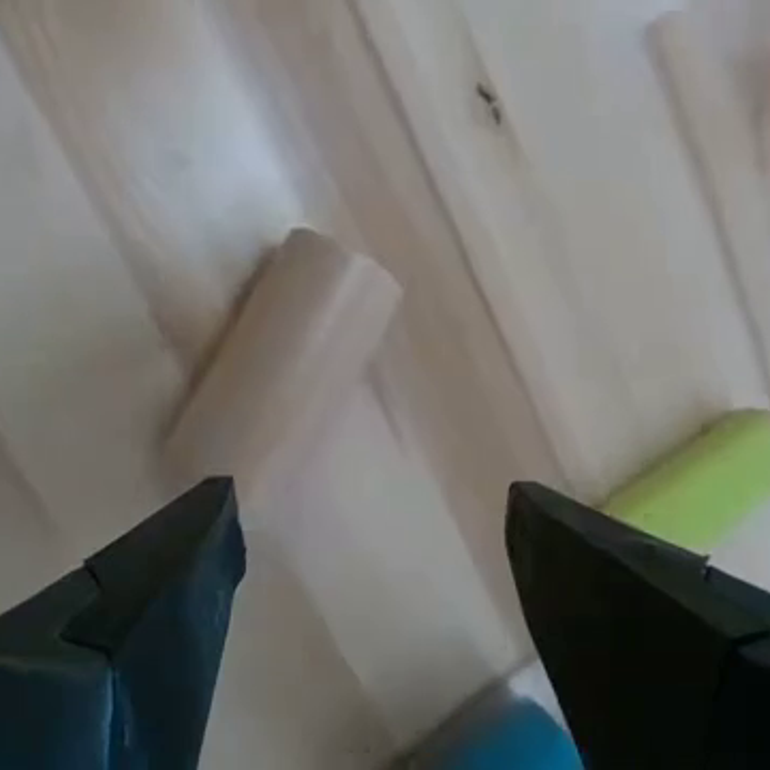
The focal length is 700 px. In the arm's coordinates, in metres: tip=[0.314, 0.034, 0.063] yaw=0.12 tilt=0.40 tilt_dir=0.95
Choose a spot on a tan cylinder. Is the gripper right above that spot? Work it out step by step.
Tan cylinder: pixel (283, 358)
Going straight down, the gripper lands at: (299, 450)
Error right in the picture ≈ -0.004 m
Error up in the picture ≈ 0.022 m
Picture right, in the arm's axes = (cos(yaw), sin(yaw)) = (cos(0.12), sin(0.12)) = (0.993, 0.120)
Picture up, in the arm's axes = (-sin(yaw), cos(yaw)) = (-0.120, 0.993)
Move = error right × picture right + error up × picture up = -0.004 × (0.993, 0.120) + 0.022 × (-0.120, 0.993) = (-0.007, 0.021) m
Target = tip + move = (0.314, 0.034) + (-0.007, 0.021) = (0.307, 0.055) m
Distance to move = √((-0.007)² + 0.021²) = 0.022 m
Lined up (within 0.02 m)? 0.022 ≥ 0.02, so no
